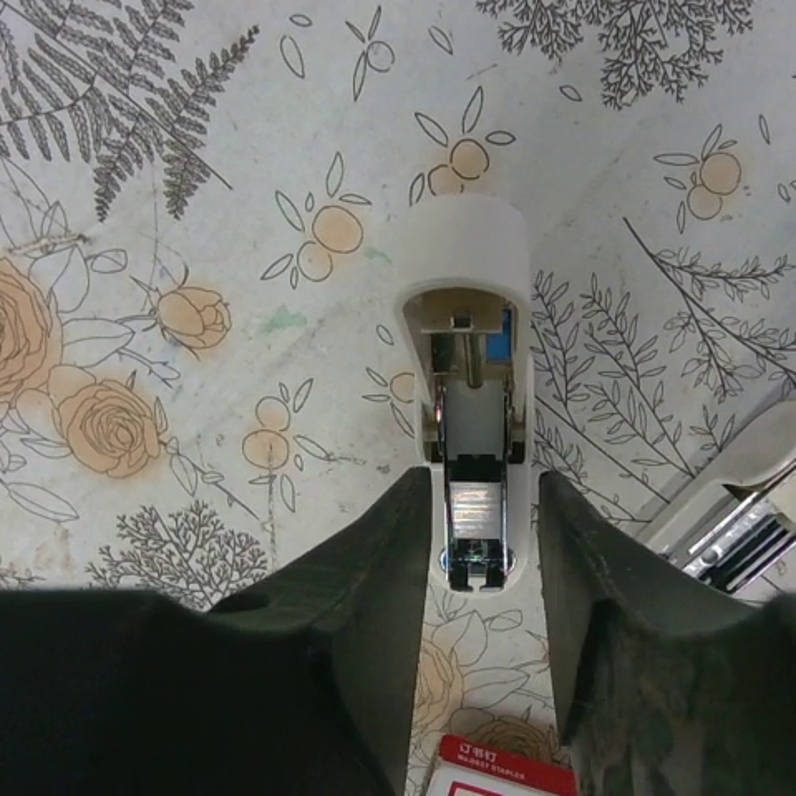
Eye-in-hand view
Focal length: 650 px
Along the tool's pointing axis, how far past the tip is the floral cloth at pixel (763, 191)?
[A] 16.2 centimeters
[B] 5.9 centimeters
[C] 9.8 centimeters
B
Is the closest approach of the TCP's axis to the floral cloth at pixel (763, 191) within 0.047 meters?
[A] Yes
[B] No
B
